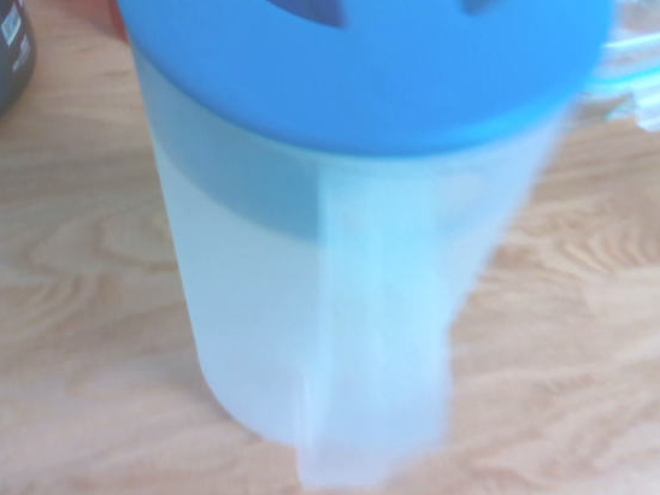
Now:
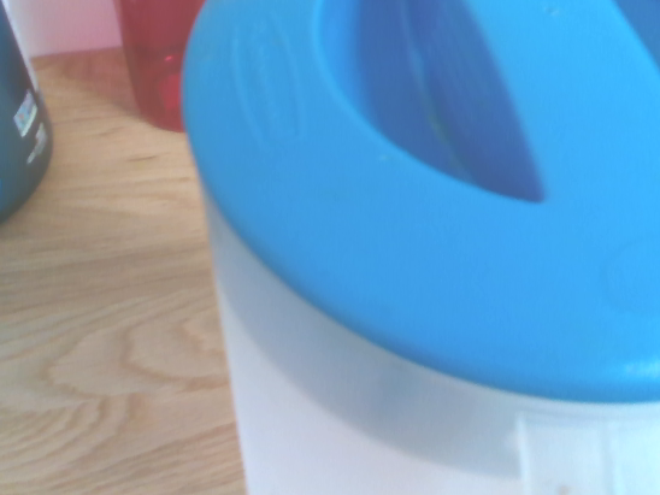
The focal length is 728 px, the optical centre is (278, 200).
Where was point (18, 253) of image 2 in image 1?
[3, 152]
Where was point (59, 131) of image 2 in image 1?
[42, 47]
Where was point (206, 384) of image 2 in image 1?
[168, 269]
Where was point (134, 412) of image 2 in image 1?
[104, 289]
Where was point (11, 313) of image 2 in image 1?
out of view
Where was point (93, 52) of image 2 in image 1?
out of view
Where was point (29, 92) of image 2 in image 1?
[14, 4]
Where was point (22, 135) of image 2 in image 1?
[8, 43]
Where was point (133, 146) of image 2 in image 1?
[110, 63]
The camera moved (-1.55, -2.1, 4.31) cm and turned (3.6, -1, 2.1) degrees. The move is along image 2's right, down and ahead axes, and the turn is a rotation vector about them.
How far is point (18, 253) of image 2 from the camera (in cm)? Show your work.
In image 1: (3, 152)
Lens distortion: small
Without the rotation = (3, 152) rotated by (-3.6, 1, -2.1) degrees = (17, 208)
Parallax in y = 208 - 253 = -45 px
Pixels from centre = 208 - 200 = 8 px
Depth = (focal length * move down - pixels from centre * move ahead) / parallax = (728 * (-2.1) - 8 * 4.31) / (-45) = (-1528.8 - 34.48) / (-45) = -1563.28 / (-45) = 34.7 cm
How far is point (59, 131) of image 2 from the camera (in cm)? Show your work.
In image 1: (42, 47)
Lens distortion: small
Without the rotation = (42, 47) rotated by (-3.6, 1, -2.1) degrees = (54, 103)
Parallax in y = 103 - 131 = -28 px
Pixels from centre = 103 - 200 = -97 px
Depth = (focal length * move down - pixels from centre * move ahead) / parallax = (728 * (-2.1) - (-97) * 4.31) / (-28) = (-1528.8 - (-418.07)) / (-28) = -1110.73 / (-28) = 39.7 cm
